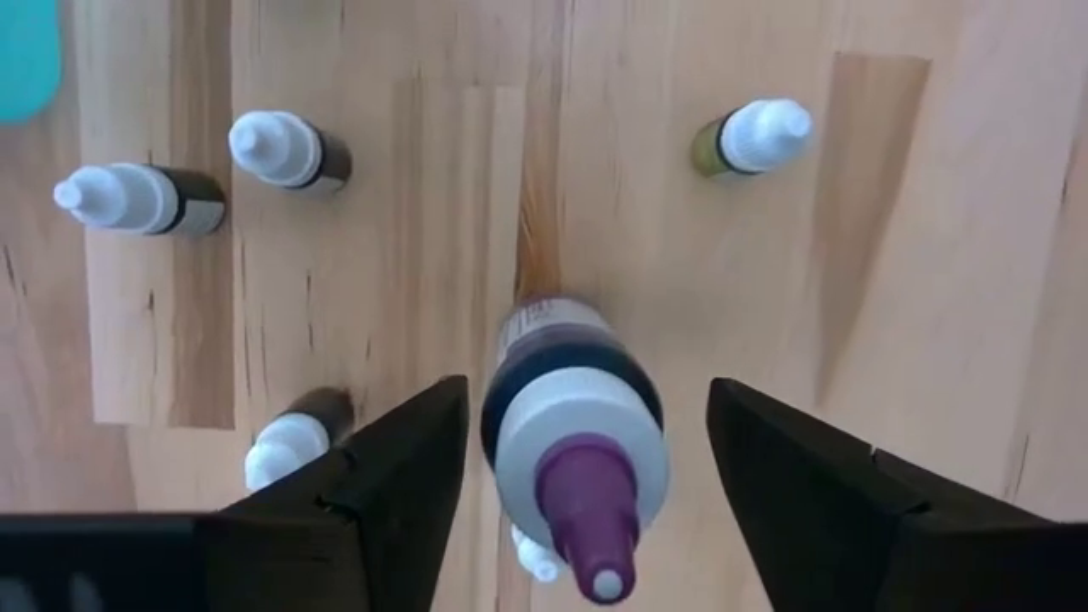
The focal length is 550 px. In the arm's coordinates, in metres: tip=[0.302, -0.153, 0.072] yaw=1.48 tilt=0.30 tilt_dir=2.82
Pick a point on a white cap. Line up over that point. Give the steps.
White cap: pixel (769, 128)
Going straight down, the gripper lands at: (599, 407)
Offset right in the picture ≈ 0.044 m
Offset up in the picture ≈ 0.061 m
Picture right, in the arm's axes = (cos(yaw), sin(yaw)) = (cos(1.48), sin(1.48)) = (0.091, 0.996)
Picture up, in the arm's axes = (-sin(yaw), cos(yaw)) = (-0.996, 0.091)
Move = offset right × picture right + offset up × picture up = 0.044 × (0.091, 0.996) + 0.061 × (-0.996, 0.091) = (-0.057, 0.049) m
Target = tip + move = (0.302, -0.153) + (-0.057, 0.049) = (0.245, -0.104) m
Distance to move = √((-0.057)² + 0.049²) = 0.075 m
Lined up already (within 0.02 m)? 0.075 ≥ 0.02, so no
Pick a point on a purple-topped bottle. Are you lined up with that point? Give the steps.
Purple-topped bottle: pixel (572, 436)
Going straight down, the gripper lands at: (599, 407)
Offset right in the picture ≈ -0.008 m
Offset up in the picture ≈ 0.002 m
Picture right, in the arm's axes = (cos(yaw), sin(yaw)) = (cos(1.48), sin(1.48)) = (0.091, 0.996)
Picture up, in the arm's axes = (-sin(yaw), cos(yaw)) = (-0.996, 0.091)
Move = offset right × picture right + offset up × picture up = -0.008 × (0.091, 0.996) + 0.002 × (-0.996, 0.091) = (-0.003, -0.008) m
Target = tip + move = (0.302, -0.153) + (-0.003, -0.008) = (0.299, -0.161) m
Distance to move = √((-0.003)² + (-0.008)²) = 0.009 m
Lined up (within 0.02 m)? 0.009 < 0.02, so yes
